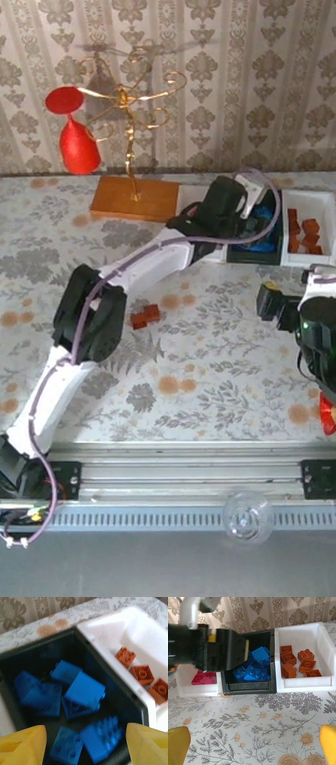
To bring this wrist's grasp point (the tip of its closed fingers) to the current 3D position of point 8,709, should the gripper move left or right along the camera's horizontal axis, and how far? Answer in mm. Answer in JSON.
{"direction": "left", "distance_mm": 72}

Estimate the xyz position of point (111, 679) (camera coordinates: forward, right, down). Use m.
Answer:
(0.158, 0.032, -0.001)

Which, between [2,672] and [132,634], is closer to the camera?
[2,672]

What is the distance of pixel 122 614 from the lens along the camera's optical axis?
0.220 m

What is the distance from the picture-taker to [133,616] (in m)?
0.232

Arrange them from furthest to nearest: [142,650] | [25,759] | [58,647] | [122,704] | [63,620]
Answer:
[63,620]
[142,650]
[58,647]
[122,704]
[25,759]

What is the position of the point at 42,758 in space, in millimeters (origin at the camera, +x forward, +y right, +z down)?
(86, -27, 50)

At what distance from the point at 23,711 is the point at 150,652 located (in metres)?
0.218

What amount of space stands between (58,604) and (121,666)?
259mm

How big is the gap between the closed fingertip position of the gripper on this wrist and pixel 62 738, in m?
0.070

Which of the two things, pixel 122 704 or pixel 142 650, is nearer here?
pixel 122 704

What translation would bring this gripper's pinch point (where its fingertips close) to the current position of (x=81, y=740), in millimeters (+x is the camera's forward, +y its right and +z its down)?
(58, -4, 32)

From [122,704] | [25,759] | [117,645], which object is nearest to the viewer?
[25,759]

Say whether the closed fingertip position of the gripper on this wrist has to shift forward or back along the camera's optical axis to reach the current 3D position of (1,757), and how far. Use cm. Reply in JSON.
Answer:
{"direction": "back", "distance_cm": 3.6}

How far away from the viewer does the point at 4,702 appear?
0.423 feet

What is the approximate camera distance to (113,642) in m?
0.270

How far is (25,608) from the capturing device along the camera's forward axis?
0.933ft

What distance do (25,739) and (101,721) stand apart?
0.106 meters

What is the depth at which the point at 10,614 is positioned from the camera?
0.274 metres

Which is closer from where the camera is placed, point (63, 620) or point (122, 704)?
point (122, 704)

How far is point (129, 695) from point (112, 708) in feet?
0.146

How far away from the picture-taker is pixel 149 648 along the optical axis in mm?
233

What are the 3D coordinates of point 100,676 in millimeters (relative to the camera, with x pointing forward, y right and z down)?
(173, 21, -6)

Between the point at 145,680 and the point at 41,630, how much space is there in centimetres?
22.9

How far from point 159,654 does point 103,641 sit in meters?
0.096

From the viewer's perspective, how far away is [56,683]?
0.671 ft

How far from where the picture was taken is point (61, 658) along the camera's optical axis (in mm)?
211
